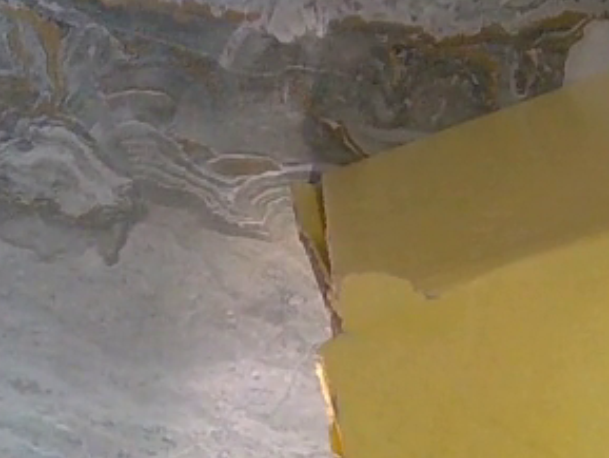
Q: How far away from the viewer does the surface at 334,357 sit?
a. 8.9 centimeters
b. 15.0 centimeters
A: a. 8.9 centimeters
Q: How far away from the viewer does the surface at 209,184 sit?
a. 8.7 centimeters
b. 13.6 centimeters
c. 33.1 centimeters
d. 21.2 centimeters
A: d. 21.2 centimeters
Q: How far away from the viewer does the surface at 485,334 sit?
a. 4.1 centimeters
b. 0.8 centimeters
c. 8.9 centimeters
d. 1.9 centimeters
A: c. 8.9 centimeters
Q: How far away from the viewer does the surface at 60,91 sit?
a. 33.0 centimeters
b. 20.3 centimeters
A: b. 20.3 centimeters
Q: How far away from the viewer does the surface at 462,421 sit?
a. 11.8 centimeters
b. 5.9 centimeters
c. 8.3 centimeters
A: c. 8.3 centimeters
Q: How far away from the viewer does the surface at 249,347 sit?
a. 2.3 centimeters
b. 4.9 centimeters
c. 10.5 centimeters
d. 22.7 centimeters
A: d. 22.7 centimeters
